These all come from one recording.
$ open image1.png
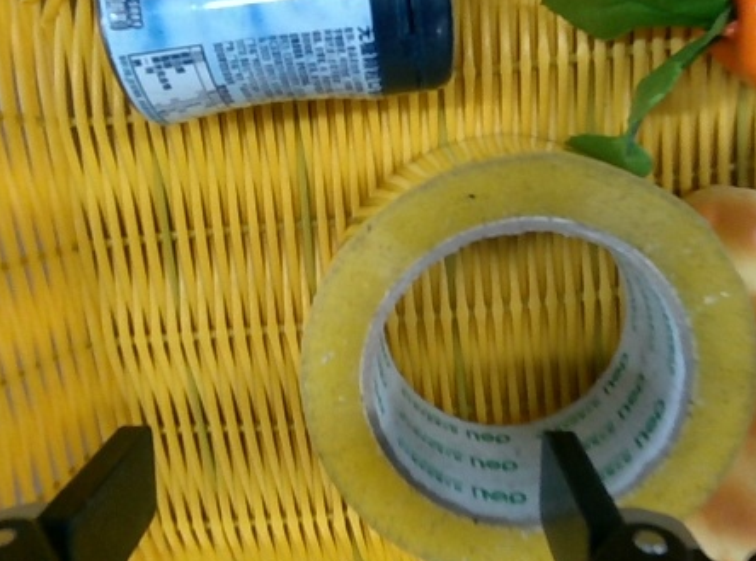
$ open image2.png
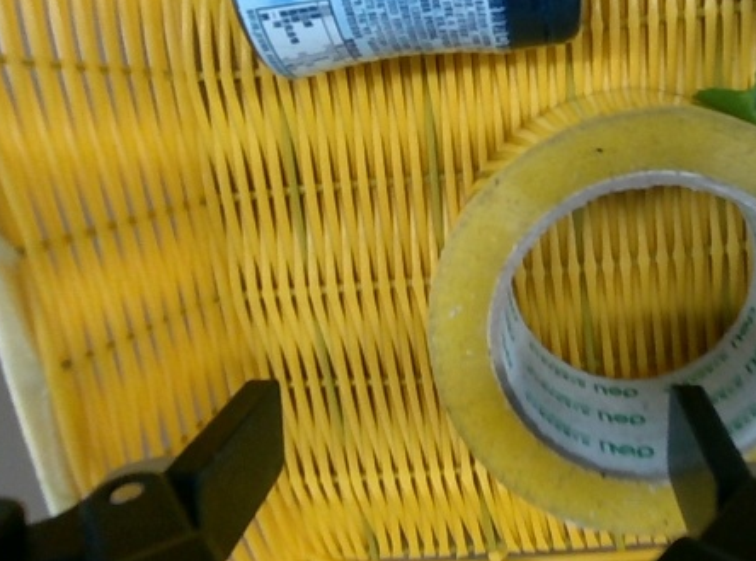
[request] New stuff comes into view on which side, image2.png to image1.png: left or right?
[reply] Right
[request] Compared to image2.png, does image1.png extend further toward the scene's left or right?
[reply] Right
